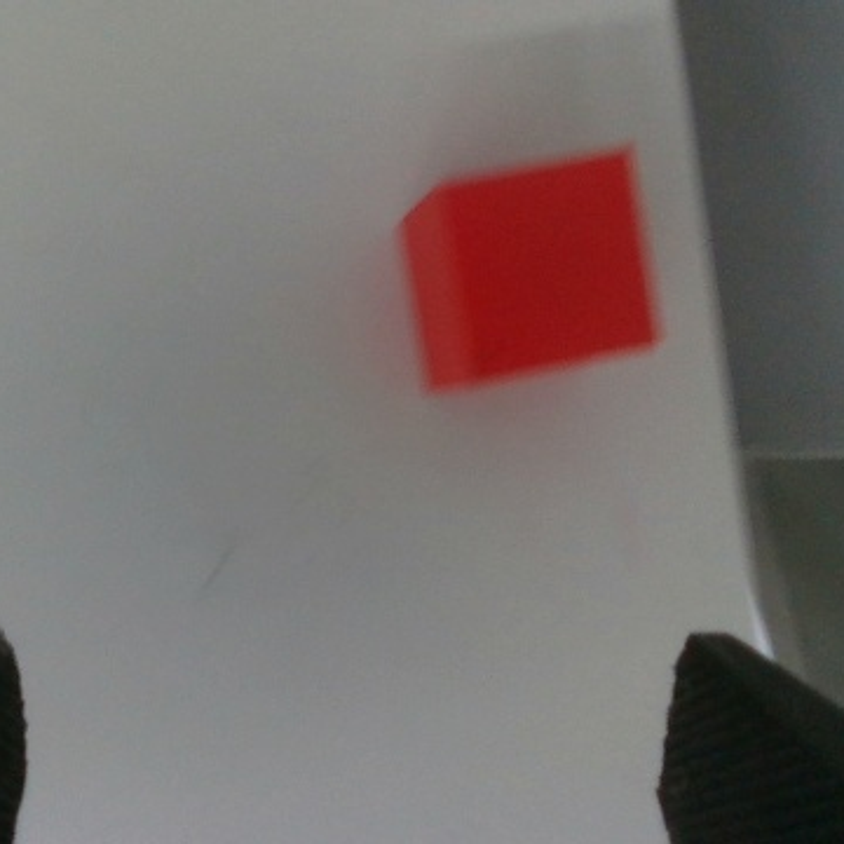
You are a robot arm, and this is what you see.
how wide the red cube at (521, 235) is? 60 mm.
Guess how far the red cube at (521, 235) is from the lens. 254 mm.
